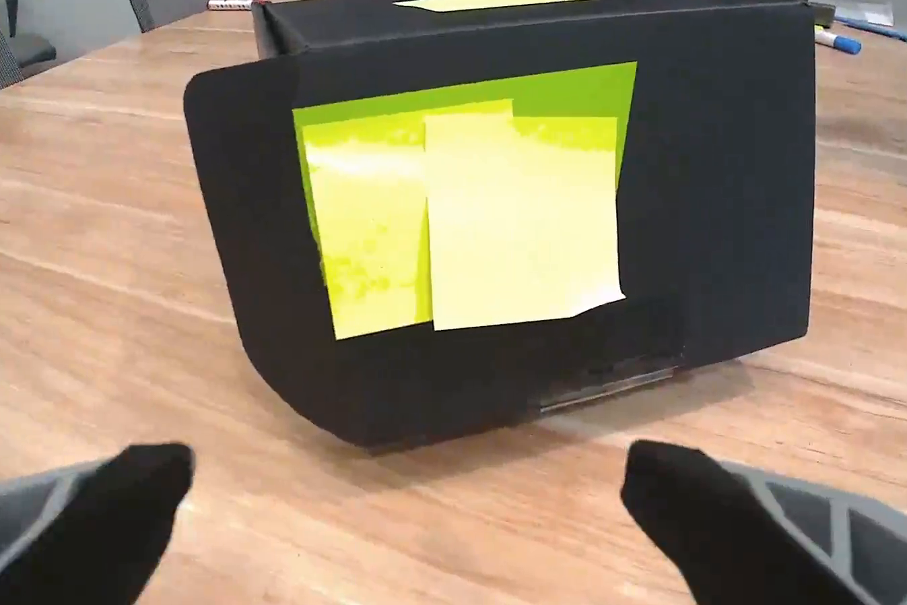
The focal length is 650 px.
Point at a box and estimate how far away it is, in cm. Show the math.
Location: (714, 195)
Opposite edges: (214, 240), (815, 158)
Apparent size = √((815 − 214)² + (240 − 158)²) = 607 px
Physical size ≈ 25.9 cm
Depth = focal length × physical size / apparent size = 650 × 25.9 / 607 = 27.7 cm
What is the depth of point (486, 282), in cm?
24.1
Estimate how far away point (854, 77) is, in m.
0.74
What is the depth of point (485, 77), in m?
0.23
